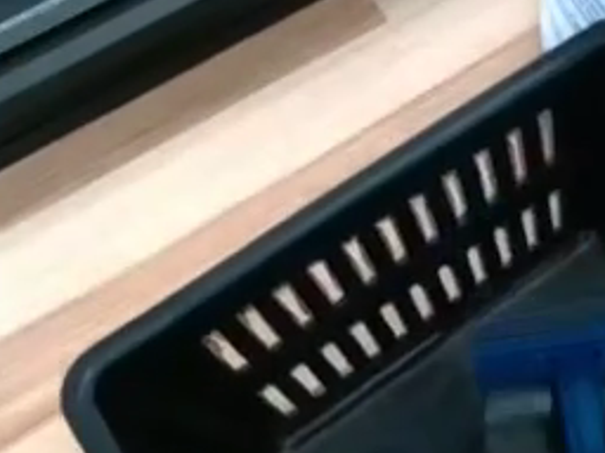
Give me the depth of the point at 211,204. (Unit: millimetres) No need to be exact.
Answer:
approximately 191 millimetres
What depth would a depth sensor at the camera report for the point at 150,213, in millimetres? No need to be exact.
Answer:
approximately 194 millimetres
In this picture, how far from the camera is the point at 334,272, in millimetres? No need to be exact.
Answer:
approximately 132 millimetres
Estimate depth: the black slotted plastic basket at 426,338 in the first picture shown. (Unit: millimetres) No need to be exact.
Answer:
approximately 158 millimetres
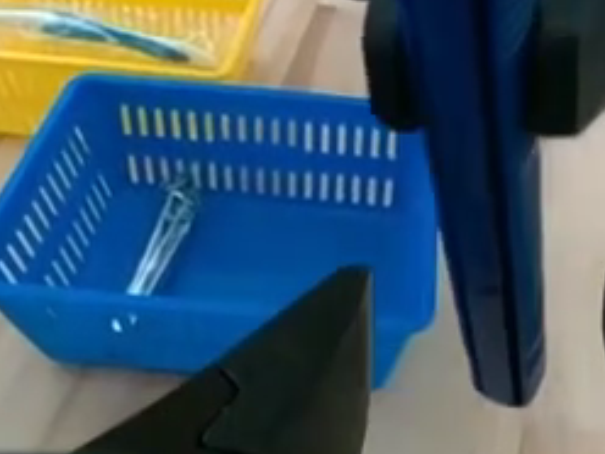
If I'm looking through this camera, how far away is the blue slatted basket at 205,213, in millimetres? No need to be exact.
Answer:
approximately 357 millimetres
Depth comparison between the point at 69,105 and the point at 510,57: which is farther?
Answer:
the point at 69,105
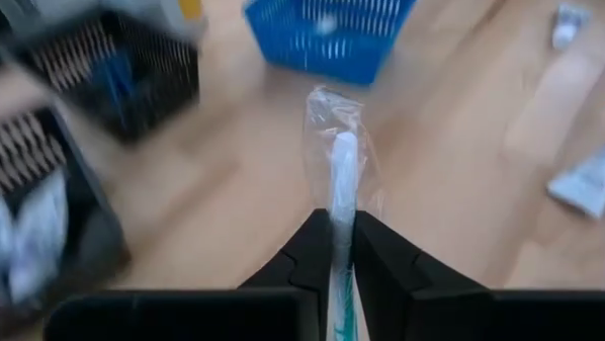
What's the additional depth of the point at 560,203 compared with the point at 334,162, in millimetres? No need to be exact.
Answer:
approximately 144 millimetres
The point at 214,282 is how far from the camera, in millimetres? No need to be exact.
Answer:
approximately 222 millimetres
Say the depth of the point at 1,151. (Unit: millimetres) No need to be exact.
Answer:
approximately 261 millimetres
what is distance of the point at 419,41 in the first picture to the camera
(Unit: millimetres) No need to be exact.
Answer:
approximately 195 millimetres
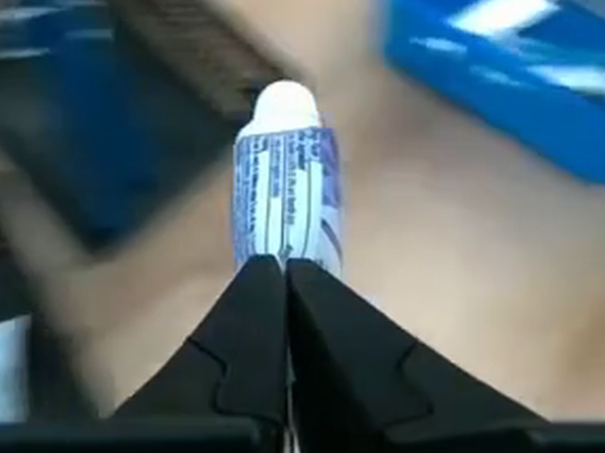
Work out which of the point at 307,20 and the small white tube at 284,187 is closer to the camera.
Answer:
the small white tube at 284,187
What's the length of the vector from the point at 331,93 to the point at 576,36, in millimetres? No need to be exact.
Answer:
approximately 138 millimetres
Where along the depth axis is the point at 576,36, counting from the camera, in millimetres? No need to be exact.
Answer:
approximately 367 millimetres
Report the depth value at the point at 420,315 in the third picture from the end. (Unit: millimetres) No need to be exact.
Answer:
approximately 253 millimetres
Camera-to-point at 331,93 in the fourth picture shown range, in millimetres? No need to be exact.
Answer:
approximately 333 millimetres
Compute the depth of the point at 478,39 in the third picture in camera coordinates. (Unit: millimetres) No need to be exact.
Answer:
approximately 381 millimetres
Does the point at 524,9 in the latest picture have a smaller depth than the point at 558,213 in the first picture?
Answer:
no
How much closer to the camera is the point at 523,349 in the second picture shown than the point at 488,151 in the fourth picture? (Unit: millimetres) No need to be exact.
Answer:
236 millimetres
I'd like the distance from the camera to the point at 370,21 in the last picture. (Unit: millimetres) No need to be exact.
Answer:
approximately 351 millimetres
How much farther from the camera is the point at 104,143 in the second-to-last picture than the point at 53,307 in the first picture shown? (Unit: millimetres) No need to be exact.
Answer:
108 millimetres
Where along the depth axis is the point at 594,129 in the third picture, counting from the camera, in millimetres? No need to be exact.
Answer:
approximately 294 millimetres
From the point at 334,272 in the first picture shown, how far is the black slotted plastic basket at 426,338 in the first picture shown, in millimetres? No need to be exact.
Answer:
approximately 37 millimetres
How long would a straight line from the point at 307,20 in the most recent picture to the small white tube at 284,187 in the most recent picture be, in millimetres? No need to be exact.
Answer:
approximately 247 millimetres
